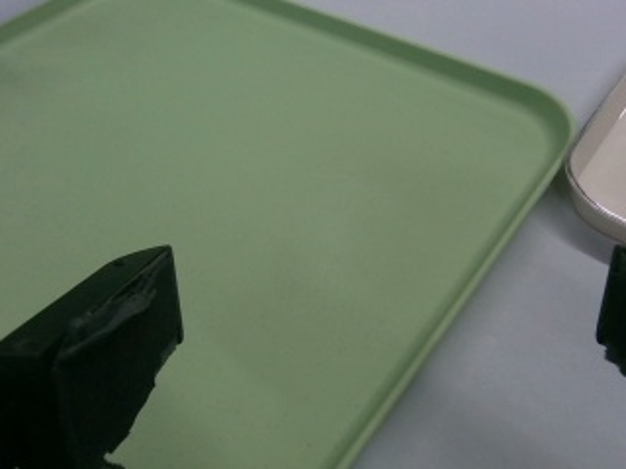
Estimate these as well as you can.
Prompt: How far from the camera would you say pixel [323, 440] is? (in centimetres)
Response: 14.1

Prompt: Please determine how far apart pixel [300, 81] and pixel [529, 385] are. (in centimetres)
Response: 20.0

Prompt: how far is it pixel [323, 440] to pixel [580, 354]
(in centimetres)
Response: 9.5

Prompt: Assess if pixel [529, 385] is at a larger distance from the camera than pixel [300, 81]. (yes/no)
Response: no

